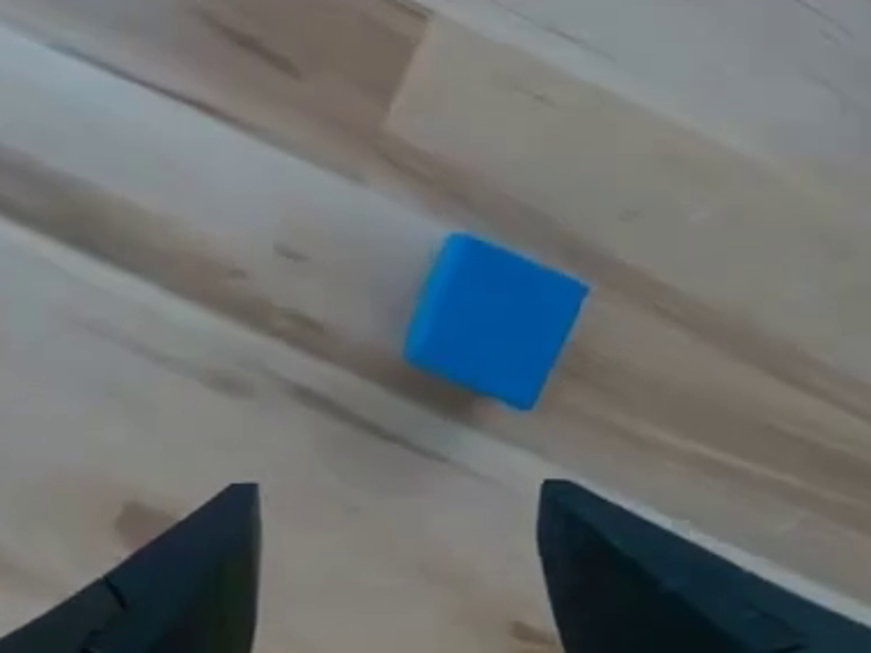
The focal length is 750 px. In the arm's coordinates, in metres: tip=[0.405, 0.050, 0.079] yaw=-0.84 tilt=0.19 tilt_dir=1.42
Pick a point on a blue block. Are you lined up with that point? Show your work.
Blue block: at (498, 305)
Spot straight below the gripper: (419, 383)
Offset right in the image ≈ 0.017 m
Offset up in the image ≈ 0.024 m
Image right, in the arm's axes = (cos(yaw), sin(yaw)) = (cos(-0.84), sin(-0.84)) = (0.667, -0.745)
Image up, in the arm's axes = (-sin(yaw), cos(yaw)) = (0.745, 0.667)
Move = offset right × image right + offset up × image up = 0.017 × (0.667, -0.745) + 0.024 × (0.745, 0.667) = (0.029, 0.003) m
Goal = tip + move = (0.405, 0.050) + (0.029, 0.003) = (0.434, 0.053) m
Length of the move = √(0.029² + 0.003²) = 0.029 m
Lined up (within 0.02 m)? 0.029 ≥ 0.02, so no
